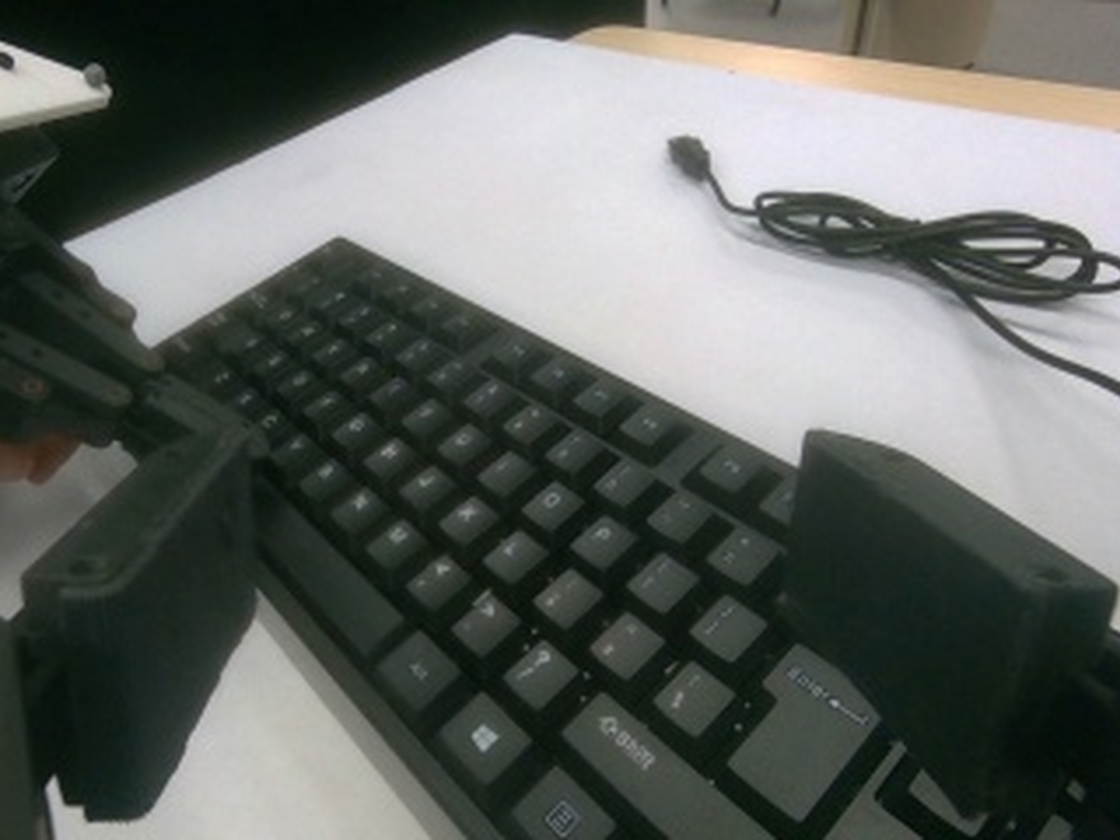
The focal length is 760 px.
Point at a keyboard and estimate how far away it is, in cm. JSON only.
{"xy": [519, 526], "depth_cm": 21.2}
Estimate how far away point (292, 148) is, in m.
0.494
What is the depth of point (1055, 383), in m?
0.239
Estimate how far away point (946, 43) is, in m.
1.736
